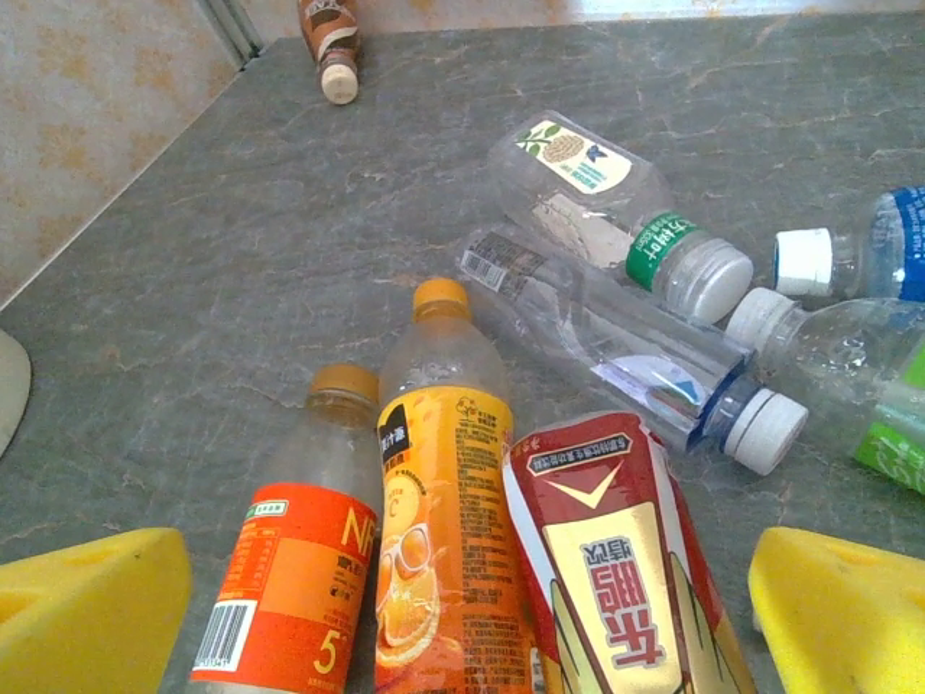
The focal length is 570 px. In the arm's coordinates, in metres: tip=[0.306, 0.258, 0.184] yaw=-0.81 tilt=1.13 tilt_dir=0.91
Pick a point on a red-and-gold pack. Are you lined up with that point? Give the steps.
Red-and-gold pack: at (622, 566)
Where the gripper would land if it went straight down: (570, 655)
Gap right in the picture ~ 0.019 m
Gap up in the picture ~ 0.025 m
Picture right, in the arm's axes = (cos(yaw), sin(yaw)) = (cos(-0.81), sin(-0.81)) = (0.689, -0.724)
Picture up, in the arm's axes = (-sin(yaw), cos(yaw)) = (0.724, 0.689)
Move = gap right * picture right + gap up * picture up = 0.019 * (0.689, -0.724) + 0.025 * (0.724, 0.689) = (0.031, 0.003) m
Target = tip + move = (0.306, 0.258) + (0.031, 0.003) = (0.337, 0.261) m
Length of the move = sqrt(0.031**2 + 0.003**2) = 0.031 m
Lined up (within 0.02 m)? 0.031 >= 0.02, so no
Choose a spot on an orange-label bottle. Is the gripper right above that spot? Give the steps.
Orange-label bottle: at (291, 580)
Where the gripper would land if it went straight down: (570, 655)
Gap right in the picture ~ -0.106 m
Gap up in the picture ~ 0.031 m
Picture right, in the arm's axes = (cos(yaw), sin(yaw)) = (cos(-0.81), sin(-0.81)) = (0.689, -0.724)
Picture up, in the arm's axes = (-sin(yaw), cos(yaw)) = (0.724, 0.689)
Move = gap right * picture right + gap up * picture up = -0.106 * (0.689, -0.724) + 0.031 * (0.724, 0.689) = (-0.051, 0.098) m
Target = tip + move = (0.306, 0.258) + (-0.051, 0.098) = (0.255, 0.356) m
Length of the move = sqrt((-0.051)**2 + 0.098**2) = 0.110 m
Lined up (within 0.02 m)? 0.110 >= 0.02, so no
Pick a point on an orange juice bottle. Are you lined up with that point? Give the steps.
Orange juice bottle: at (441, 537)
Where the gripper would land if it went straight down: (570, 655)
Gap right in the picture ~ -0.043 m
Gap up in the picture ~ 0.041 m
Picture right, in the arm's axes = (cos(yaw), sin(yaw)) = (cos(-0.81), sin(-0.81)) = (0.689, -0.724)
Picture up, in the arm's axes = (-sin(yaw), cos(yaw)) = (0.724, 0.689)
Move = gap right * picture right + gap up * picture up = -0.043 * (0.689, -0.724) + 0.041 * (0.724, 0.689) = (0.000, 0.059) m
Target = tip + move = (0.306, 0.258) + (0.000, 0.059) = (0.306, 0.317) m
Length of the move = sqrt(0.000**2 + 0.059**2) = 0.059 m
Lined up (within 0.02 m)? 0.059 >= 0.02, so no
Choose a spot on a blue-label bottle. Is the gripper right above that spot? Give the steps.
Blue-label bottle: at (867, 253)
Where the gripper would land if it went straight down: (570, 655)
Gap right in the picture ~ 0.141 m
Gap up in the picture ~ 0.148 m
Picture right, in the arm's axes = (cos(yaw), sin(yaw)) = (cos(-0.81), sin(-0.81)) = (0.689, -0.724)
Picture up, in the arm's axes = (-sin(yaw), cos(yaw)) = (0.724, 0.689)
Move = gap right * picture right + gap up * picture up = 0.141 * (0.689, -0.724) + 0.148 * (0.724, 0.689) = (0.204, 0.000) m
Target = tip + move = (0.306, 0.258) + (0.204, 0.000) = (0.510, 0.258) m
Length of the move = sqrt(0.204**2 + 0.000**2) = 0.204 m
Lined up (within 0.02 m)? 0.204 >= 0.02, so no
